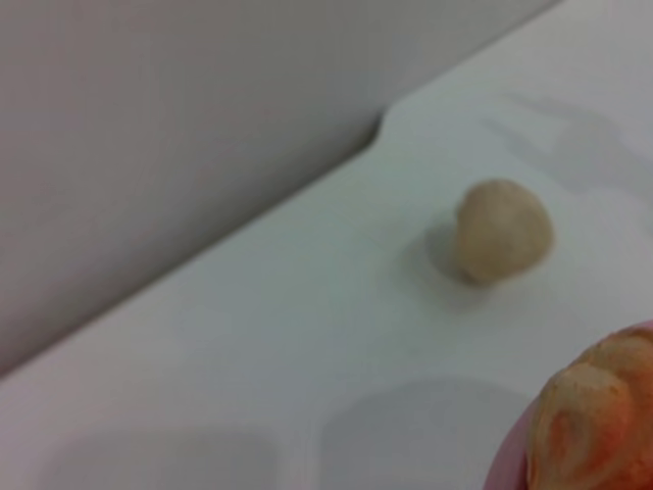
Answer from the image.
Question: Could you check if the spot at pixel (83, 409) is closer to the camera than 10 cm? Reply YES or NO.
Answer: NO

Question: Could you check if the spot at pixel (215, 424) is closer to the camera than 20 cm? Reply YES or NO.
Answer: NO

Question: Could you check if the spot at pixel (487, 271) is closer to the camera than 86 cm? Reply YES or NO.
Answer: YES

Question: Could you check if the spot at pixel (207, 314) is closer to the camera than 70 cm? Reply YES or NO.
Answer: YES

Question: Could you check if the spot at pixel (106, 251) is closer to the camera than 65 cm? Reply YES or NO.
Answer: YES

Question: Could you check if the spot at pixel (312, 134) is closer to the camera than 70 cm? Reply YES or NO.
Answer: YES

